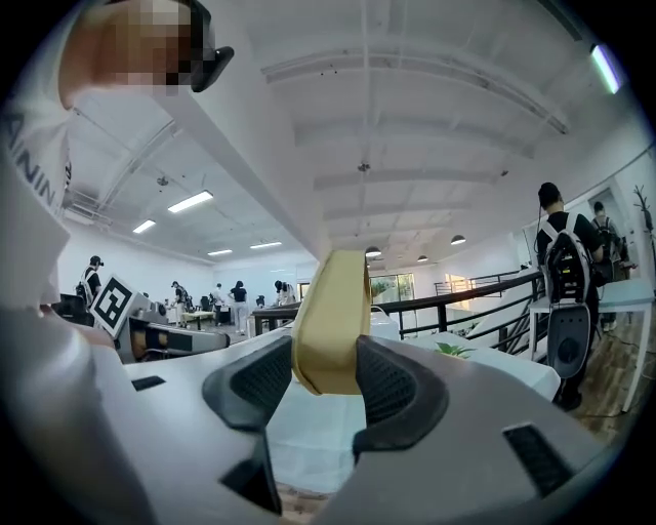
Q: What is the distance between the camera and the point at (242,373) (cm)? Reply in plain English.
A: In camera coordinates, the point at (242,373) has a depth of 5.8 cm.
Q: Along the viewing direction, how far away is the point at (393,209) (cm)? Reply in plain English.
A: Seen from the camera, the point at (393,209) lies at a depth of 381.2 cm.
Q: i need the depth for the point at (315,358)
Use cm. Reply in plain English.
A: The point at (315,358) is at a depth of 9.7 cm.
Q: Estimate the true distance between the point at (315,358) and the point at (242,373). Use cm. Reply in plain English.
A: The estimated distance from the point at (242,373) to the point at (315,358) is 5.3 cm.
